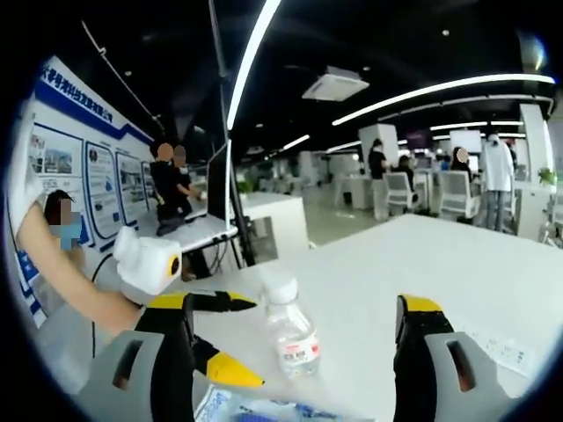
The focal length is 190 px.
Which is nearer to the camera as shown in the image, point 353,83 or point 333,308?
point 333,308

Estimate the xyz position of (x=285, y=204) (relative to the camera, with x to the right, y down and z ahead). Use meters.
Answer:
(-0.076, -0.111, 2.009)

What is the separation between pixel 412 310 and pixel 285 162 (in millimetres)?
5282

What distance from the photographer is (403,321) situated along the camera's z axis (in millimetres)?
71

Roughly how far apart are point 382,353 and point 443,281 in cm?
25.0

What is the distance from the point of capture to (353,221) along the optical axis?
3.463 metres

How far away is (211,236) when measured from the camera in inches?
17.81

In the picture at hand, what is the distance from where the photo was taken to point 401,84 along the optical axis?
2635mm

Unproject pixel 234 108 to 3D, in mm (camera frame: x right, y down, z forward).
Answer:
(-1111, -2032, 3010)

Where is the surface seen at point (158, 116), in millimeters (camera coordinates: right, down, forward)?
(-2740, -2015, 2665)

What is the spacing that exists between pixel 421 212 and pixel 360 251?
9.794 ft

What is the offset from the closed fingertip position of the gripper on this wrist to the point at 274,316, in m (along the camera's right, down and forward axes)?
(-0.029, 0.047, 0.038)

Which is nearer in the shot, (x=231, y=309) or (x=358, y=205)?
(x=231, y=309)

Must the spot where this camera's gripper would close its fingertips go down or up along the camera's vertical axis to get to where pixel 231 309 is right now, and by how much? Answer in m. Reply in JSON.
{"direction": "down", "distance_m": 0.082}

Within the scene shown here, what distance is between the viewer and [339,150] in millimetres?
5185

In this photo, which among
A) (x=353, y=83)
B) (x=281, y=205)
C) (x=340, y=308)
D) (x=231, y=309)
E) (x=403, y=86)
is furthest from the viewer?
(x=403, y=86)

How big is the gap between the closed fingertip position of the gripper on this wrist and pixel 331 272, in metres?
0.382

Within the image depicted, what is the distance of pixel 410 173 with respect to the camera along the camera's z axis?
2.452m

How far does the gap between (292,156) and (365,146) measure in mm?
2093

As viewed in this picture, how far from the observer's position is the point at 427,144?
8.359 ft

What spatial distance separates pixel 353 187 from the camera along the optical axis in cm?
427.3

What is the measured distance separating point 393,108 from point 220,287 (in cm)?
551.5

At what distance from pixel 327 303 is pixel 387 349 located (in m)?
0.172

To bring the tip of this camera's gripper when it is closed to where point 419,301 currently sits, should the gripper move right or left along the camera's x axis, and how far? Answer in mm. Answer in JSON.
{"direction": "right", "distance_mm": 61}

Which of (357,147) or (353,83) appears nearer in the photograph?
(353,83)

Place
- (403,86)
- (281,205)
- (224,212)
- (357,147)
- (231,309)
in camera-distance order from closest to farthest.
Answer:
(231,309) → (224,212) → (281,205) → (403,86) → (357,147)

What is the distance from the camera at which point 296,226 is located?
2.080 meters
